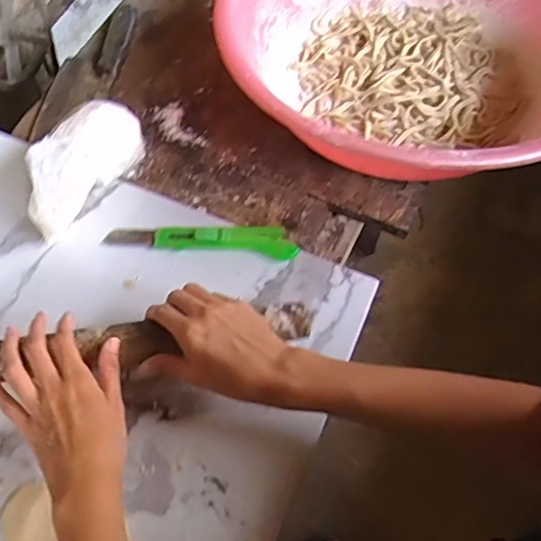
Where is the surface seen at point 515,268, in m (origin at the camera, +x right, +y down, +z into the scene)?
(0.717, -0.010, 1.719)

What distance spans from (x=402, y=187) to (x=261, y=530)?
1.200 ft

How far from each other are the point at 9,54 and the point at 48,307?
60.8cm

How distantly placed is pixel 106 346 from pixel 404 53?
19.44 inches

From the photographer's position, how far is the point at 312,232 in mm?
583

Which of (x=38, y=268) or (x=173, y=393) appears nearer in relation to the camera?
(x=173, y=393)

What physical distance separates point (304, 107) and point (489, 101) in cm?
21.1

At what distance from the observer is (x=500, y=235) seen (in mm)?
1648

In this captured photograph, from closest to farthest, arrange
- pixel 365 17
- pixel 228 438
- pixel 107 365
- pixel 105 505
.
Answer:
1. pixel 105 505
2. pixel 107 365
3. pixel 228 438
4. pixel 365 17

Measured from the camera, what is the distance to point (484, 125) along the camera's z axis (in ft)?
2.116

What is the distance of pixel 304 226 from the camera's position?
1.922 feet

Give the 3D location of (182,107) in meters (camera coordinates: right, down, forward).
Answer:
(-0.107, -0.196, 0.654)

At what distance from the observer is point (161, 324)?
44.7 centimetres

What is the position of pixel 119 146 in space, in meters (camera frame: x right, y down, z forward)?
(-0.158, -0.130, 0.562)

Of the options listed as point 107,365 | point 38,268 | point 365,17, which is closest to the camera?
point 107,365

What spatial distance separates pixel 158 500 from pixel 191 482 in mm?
30

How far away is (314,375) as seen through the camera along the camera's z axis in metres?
0.420

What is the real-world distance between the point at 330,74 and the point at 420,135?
0.439ft

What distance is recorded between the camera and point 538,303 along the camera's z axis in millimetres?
1786

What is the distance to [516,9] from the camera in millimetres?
687

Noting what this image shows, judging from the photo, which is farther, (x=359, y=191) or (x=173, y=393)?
(x=359, y=191)

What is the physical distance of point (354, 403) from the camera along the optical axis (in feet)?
1.347
